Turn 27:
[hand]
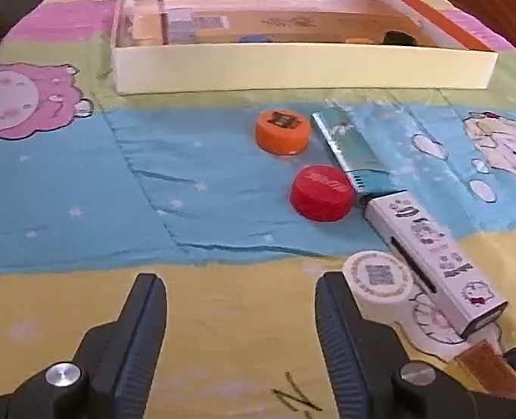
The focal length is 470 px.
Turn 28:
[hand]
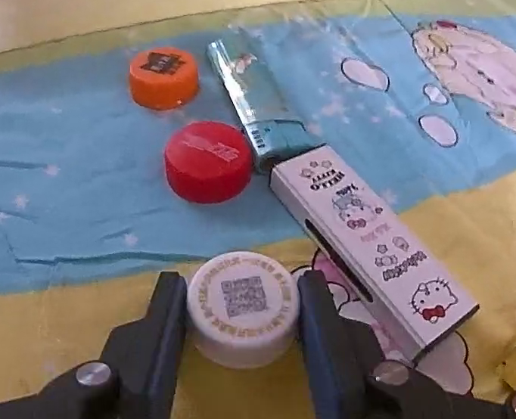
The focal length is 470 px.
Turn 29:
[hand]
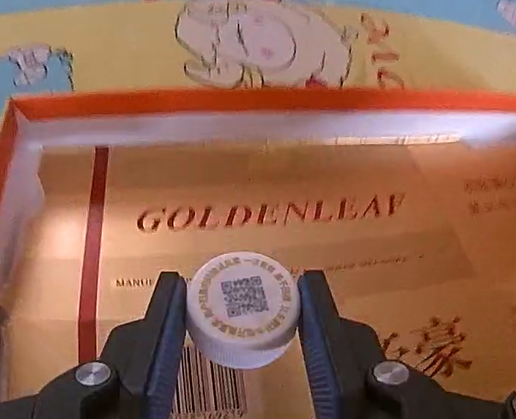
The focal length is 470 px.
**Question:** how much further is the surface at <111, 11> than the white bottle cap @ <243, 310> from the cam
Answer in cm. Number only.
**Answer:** 16.1

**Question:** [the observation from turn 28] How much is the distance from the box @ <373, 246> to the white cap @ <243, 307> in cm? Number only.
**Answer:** 4.5

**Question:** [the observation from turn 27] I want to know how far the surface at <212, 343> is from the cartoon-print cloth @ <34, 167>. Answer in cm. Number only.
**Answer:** 13.4

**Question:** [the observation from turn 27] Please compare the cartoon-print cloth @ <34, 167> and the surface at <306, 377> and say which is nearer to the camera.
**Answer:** surface at <306, 377>

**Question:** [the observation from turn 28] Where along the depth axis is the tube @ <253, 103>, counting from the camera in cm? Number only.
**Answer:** 17.7

